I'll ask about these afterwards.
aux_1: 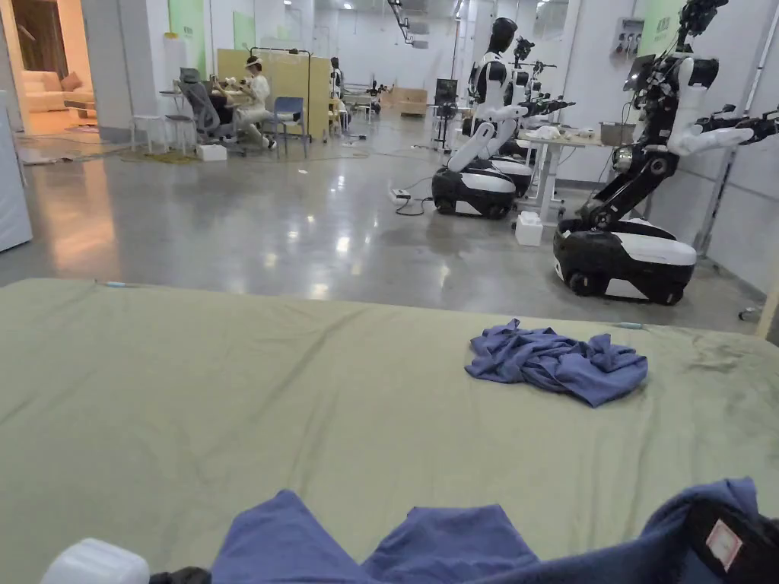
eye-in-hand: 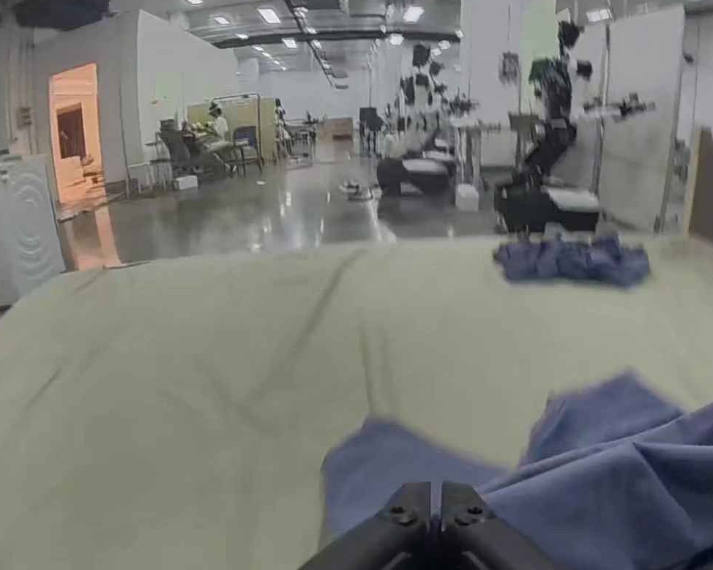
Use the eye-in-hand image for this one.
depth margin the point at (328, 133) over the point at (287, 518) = 6806 mm
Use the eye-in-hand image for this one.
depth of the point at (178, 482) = 344 mm
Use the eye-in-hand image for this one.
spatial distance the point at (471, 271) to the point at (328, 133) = 6871 mm
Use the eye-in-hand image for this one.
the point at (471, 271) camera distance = 815 mm
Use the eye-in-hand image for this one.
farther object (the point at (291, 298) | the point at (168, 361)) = The point at (291, 298)
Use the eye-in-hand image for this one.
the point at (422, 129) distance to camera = 4154 mm
